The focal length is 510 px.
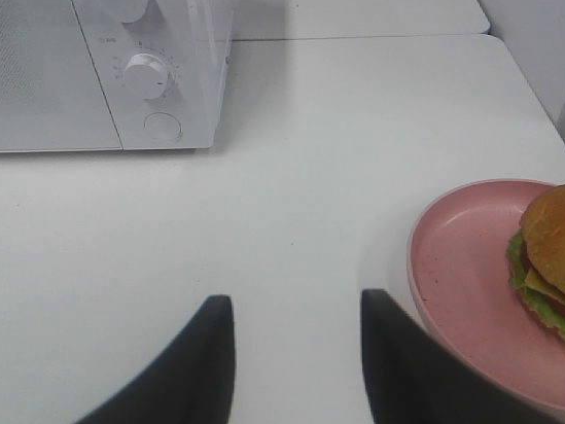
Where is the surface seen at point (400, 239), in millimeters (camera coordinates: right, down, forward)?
(105, 24, 457)

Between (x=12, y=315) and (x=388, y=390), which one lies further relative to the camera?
(x=12, y=315)

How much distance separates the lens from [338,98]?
600 mm

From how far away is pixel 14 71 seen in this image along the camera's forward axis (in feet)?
1.487

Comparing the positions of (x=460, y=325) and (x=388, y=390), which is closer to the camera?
(x=388, y=390)

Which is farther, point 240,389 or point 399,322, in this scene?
point 240,389

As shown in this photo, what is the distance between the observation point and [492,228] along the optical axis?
0.445 m

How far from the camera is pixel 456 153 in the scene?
20.82 inches

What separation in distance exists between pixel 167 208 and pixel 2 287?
5.87 inches

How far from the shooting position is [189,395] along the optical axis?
3.06 inches

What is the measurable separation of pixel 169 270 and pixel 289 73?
0.313 metres

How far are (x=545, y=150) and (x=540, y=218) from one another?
0.209 meters

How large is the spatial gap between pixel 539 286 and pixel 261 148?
11.77 inches

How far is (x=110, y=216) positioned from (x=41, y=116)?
0.378 feet

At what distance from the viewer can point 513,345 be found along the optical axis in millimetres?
375

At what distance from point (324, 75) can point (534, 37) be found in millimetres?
251

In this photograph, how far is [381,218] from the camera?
474mm

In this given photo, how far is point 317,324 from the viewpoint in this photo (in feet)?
1.322

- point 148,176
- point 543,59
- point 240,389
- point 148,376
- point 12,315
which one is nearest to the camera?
point 148,376

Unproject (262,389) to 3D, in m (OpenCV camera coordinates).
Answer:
(-0.014, 0.125, 0.371)

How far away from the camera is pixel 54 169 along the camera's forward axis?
53.3cm

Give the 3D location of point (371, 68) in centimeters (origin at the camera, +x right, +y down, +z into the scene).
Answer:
(11.1, -18.0, 64.0)

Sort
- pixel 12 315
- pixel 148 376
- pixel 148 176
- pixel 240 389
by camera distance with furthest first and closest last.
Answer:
pixel 148 176 > pixel 12 315 > pixel 240 389 > pixel 148 376
